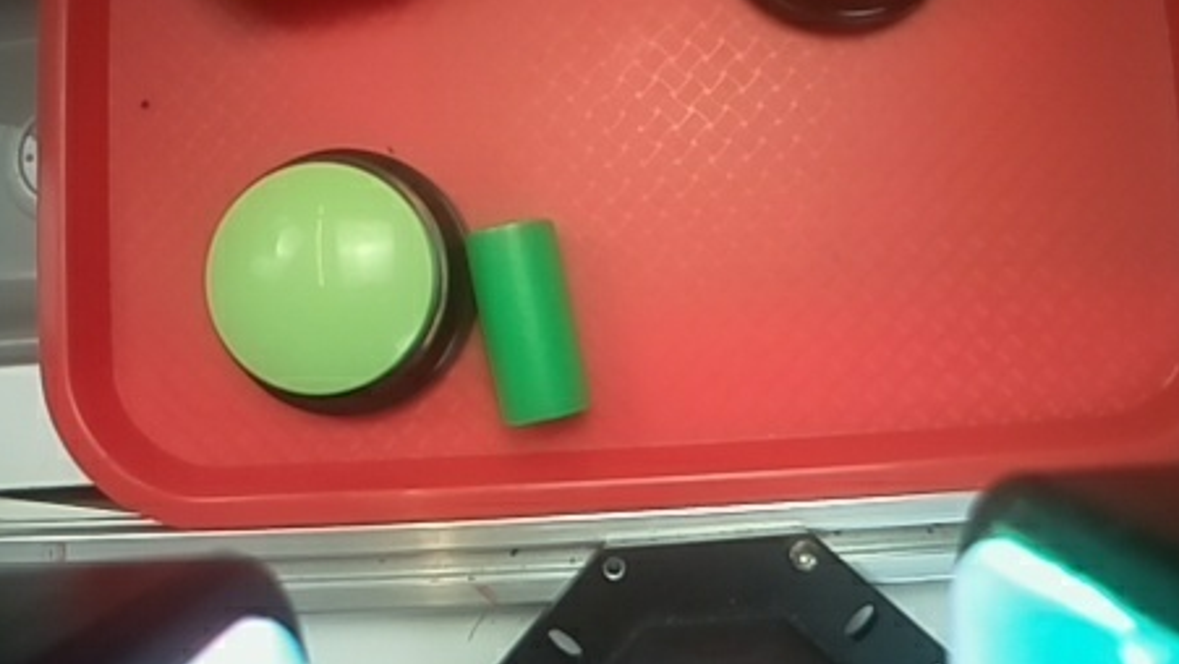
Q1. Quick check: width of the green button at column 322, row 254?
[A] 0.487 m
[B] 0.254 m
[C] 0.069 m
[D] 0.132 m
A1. C

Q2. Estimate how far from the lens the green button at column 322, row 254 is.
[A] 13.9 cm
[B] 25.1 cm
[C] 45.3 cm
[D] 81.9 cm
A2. B

